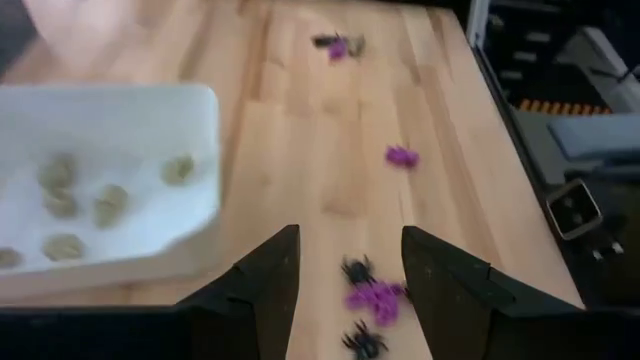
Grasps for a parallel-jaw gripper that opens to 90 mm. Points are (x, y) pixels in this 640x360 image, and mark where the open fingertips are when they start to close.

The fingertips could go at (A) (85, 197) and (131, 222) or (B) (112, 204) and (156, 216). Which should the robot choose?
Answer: A

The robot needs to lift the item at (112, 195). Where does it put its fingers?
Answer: [[89, 199], [131, 214]]

